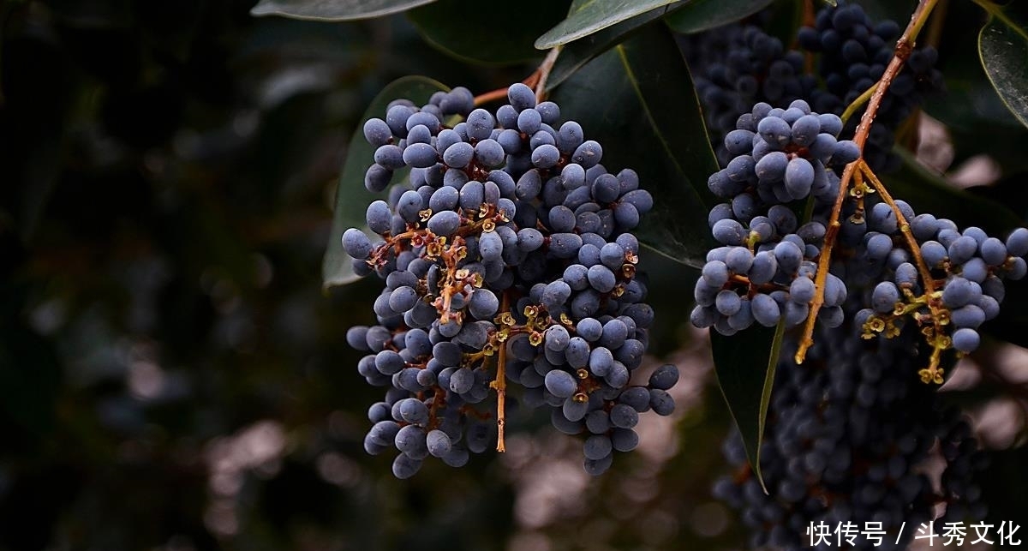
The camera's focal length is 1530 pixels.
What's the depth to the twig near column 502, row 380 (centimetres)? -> 36.0 cm.
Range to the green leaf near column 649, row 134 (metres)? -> 0.416 m.
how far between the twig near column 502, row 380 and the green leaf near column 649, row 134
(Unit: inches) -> 3.7 in.
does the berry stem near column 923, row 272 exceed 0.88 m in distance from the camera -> No.
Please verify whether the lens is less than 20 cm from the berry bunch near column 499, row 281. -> No.
